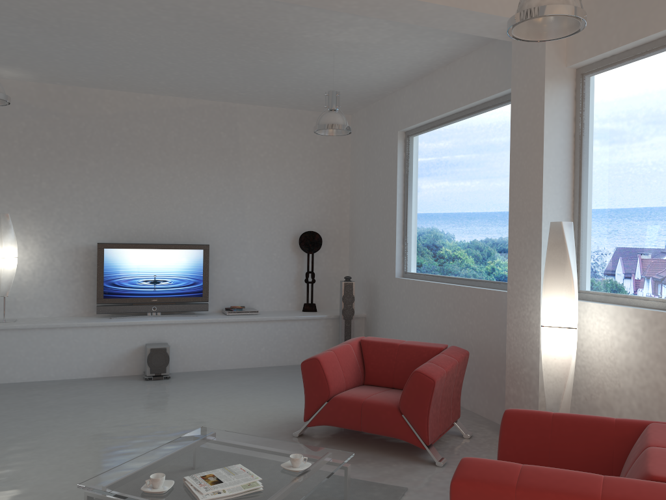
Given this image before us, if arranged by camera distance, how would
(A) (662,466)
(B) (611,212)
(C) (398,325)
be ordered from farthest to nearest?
(C) (398,325) > (B) (611,212) > (A) (662,466)

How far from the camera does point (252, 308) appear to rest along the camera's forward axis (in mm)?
7929

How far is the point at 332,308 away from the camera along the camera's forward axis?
8.43m

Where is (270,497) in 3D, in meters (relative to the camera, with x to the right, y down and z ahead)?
(-0.32, 1.27, 2.96)

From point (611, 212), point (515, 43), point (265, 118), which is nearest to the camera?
point (611, 212)

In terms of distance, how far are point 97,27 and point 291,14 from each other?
179cm

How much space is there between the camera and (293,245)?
8200mm

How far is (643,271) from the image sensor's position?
396cm

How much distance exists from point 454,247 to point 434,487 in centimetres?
288

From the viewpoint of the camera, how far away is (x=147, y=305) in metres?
7.27

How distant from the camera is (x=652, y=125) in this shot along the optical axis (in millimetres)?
3917

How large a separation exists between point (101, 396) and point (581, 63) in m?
5.40

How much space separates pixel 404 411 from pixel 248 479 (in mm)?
1538

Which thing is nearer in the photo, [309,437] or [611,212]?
[611,212]

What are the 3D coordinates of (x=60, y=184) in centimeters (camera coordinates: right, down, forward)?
(-335, -81, 711)

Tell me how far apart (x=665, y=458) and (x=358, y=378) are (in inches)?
114

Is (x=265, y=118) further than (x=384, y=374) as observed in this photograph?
Yes

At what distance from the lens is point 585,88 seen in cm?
447

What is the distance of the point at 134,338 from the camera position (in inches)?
271

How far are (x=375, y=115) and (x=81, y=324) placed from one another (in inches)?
177

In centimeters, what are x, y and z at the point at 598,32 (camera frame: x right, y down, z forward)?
(193, -158, 420)

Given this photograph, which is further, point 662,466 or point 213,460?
point 213,460

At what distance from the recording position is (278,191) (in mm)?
8110
